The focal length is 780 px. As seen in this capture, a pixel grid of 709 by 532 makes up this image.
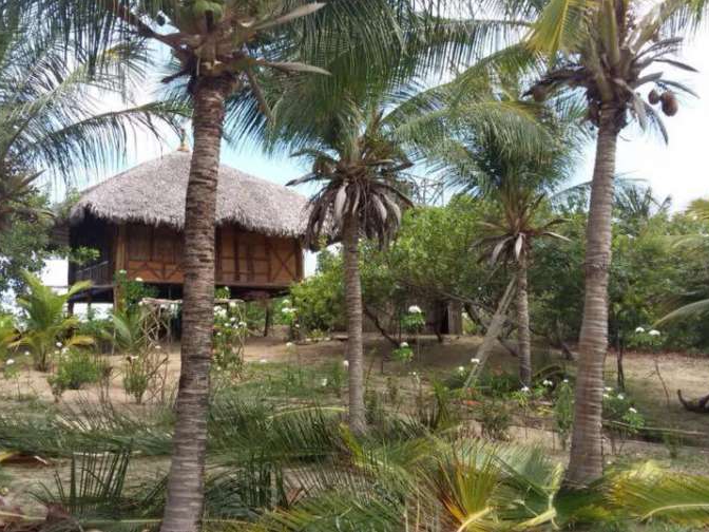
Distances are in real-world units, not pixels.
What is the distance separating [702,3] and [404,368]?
10.2 metres

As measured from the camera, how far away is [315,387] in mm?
10194

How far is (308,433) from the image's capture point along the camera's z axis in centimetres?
517

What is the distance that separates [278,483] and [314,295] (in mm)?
11552

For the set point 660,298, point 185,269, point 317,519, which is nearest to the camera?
point 317,519

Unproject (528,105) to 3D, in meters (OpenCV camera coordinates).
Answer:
(1.88, -1.75, 8.56)

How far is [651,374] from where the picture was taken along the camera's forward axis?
51.5ft

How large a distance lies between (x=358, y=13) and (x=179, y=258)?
1440 cm

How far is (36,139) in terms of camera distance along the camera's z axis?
8453 millimetres

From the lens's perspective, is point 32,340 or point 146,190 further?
point 146,190

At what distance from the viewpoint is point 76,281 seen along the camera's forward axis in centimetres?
2181

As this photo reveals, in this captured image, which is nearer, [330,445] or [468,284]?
[330,445]

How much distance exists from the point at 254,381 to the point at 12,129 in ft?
15.7

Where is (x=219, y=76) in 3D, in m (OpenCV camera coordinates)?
(-0.84, -1.18, 4.87)

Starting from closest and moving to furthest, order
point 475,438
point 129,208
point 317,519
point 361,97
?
point 317,519 < point 475,438 < point 361,97 < point 129,208

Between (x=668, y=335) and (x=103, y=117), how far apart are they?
394 inches

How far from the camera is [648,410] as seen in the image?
44.5ft

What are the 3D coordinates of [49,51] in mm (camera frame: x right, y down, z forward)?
(-3086, -2169, 7841)

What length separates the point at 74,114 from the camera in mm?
8456

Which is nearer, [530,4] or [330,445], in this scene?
[330,445]

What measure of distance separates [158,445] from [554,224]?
30.4 feet

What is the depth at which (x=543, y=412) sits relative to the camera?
10.5 metres

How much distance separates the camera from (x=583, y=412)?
6.26 meters
